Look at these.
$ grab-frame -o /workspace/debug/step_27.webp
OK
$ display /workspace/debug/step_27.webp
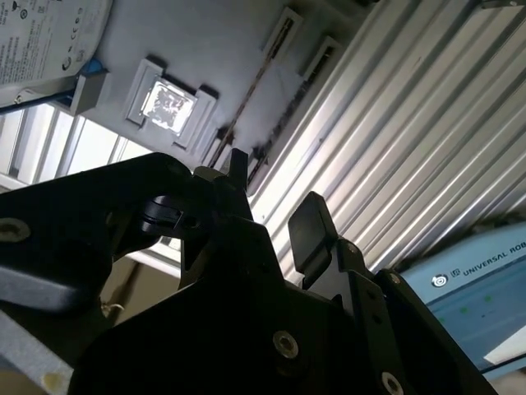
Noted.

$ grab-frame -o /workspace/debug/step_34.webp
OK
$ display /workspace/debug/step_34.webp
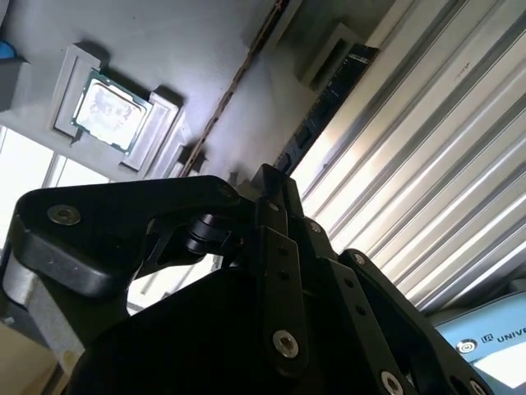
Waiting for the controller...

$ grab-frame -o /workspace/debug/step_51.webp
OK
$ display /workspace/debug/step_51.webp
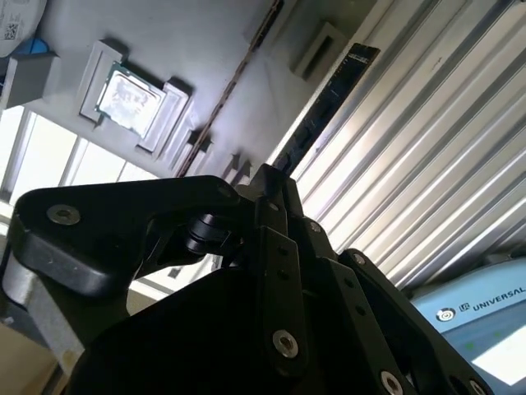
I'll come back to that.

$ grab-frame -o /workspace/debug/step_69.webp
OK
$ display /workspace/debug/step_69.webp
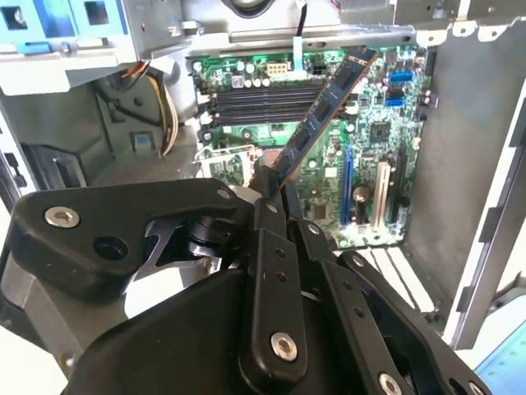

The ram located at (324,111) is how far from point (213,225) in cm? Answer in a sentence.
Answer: The estimated distance from the ram located at (324,111) to point (213,225) is 7.1 cm.
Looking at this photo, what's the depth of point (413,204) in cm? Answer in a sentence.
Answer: The estimated depth of point (413,204) from the camera is 40.0 cm.
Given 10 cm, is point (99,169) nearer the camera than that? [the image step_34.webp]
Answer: no
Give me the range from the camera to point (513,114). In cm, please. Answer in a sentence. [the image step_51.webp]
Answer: The estimated depth of point (513,114) from the camera is 24.5 cm.
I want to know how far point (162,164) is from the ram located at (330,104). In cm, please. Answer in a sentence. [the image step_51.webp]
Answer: The ram located at (330,104) lies at a distance from point (162,164) of about 15.2 cm.
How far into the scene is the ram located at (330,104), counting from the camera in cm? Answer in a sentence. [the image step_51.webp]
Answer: Looking through the camera, the ram located at (330,104) is about 14.1 cm away.
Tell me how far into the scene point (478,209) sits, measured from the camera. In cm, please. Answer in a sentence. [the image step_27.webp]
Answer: The distance between the lens and point (478,209) is 34.2 cm.
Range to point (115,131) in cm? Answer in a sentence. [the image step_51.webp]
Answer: Judging by eye, point (115,131) is 23.6 cm from the camera.
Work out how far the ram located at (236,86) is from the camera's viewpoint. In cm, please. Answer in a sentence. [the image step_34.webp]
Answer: The depth of the ram located at (236,86) is 19.2 cm.
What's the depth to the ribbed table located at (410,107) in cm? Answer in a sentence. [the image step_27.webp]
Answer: Relative to the camera, the ribbed table located at (410,107) sits at a depth of 29.1 cm.
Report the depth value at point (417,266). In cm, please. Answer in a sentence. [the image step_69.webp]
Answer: In camera coordinates, point (417,266) has a depth of 39.2 cm.
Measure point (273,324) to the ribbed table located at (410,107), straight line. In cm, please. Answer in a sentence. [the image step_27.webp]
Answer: The distance from point (273,324) to the ribbed table located at (410,107) is 28.2 cm.
